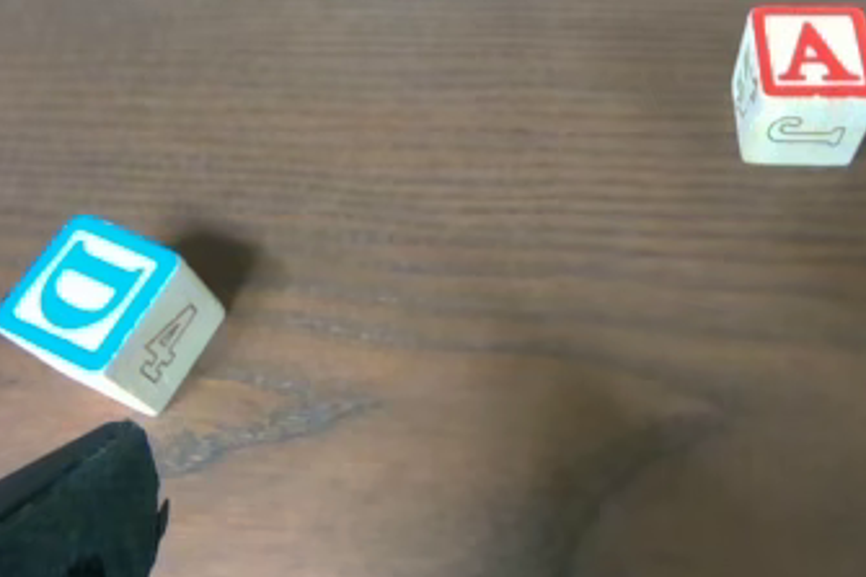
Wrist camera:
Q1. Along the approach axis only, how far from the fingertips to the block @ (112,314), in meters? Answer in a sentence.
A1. Looking down the gripper's axis, the fingertips are behind the block @ (112,314) by 0.074 m.

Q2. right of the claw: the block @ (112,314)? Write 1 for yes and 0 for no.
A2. 0

